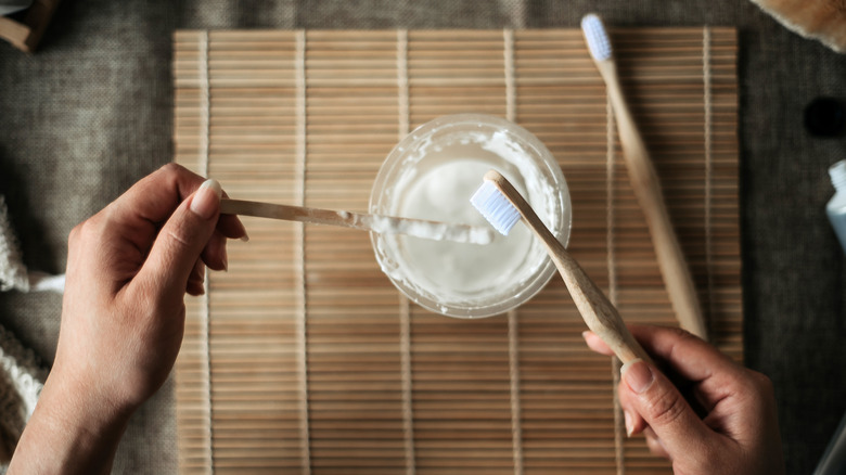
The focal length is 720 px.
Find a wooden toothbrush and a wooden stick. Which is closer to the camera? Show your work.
Wooden toothbrush: pixel (646, 185), depth ~ 38.7 cm
Wooden stick: pixel (361, 220), depth ~ 33.6 cm
Comparison: 33.6 < 38.7
Closer: wooden stick
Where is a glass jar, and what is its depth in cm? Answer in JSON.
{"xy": [446, 199], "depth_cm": 38.9}
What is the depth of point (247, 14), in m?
0.416
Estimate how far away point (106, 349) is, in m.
0.320
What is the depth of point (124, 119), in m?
0.420
